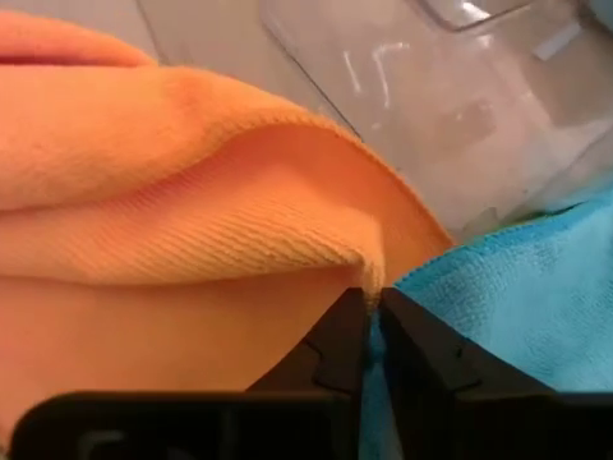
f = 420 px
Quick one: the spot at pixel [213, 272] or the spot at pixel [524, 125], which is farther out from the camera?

The spot at pixel [524, 125]

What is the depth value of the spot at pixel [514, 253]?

115 millimeters

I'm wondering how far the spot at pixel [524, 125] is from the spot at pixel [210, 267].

146 millimeters

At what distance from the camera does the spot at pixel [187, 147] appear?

117 millimeters

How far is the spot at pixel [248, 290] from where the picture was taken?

123 millimeters

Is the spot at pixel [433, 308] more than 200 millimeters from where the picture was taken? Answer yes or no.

No

